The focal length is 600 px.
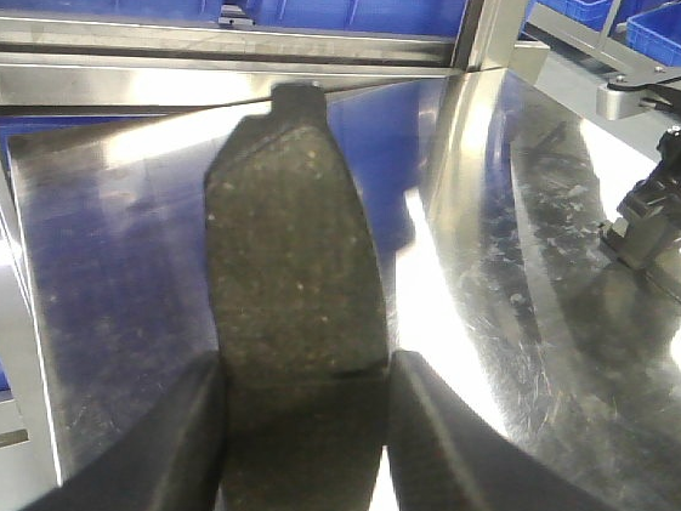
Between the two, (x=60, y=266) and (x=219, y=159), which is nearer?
(x=219, y=159)

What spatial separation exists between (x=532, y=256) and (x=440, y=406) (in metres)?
0.432

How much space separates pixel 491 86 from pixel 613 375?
0.454 metres

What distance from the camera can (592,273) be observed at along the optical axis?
0.496 metres

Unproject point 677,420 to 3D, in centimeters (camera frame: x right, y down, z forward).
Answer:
(21.2, 10.4, 39.4)

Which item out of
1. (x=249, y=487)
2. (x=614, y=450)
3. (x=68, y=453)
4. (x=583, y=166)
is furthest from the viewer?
(x=583, y=166)

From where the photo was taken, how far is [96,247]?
45.5 centimetres

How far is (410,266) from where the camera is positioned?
18.76 inches

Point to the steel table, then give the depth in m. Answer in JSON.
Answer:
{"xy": [518, 279], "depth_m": 0.479}

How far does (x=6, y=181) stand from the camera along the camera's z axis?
57.3 cm

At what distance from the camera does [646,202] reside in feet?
1.523

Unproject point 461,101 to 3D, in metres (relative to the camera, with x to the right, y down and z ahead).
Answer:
(0.145, -0.184, 0.720)

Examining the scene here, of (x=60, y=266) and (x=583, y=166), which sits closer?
(x=60, y=266)

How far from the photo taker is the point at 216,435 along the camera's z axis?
0.335 ft

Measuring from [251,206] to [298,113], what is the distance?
0.018 m

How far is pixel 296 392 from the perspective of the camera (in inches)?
4.54

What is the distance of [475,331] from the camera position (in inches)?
16.92
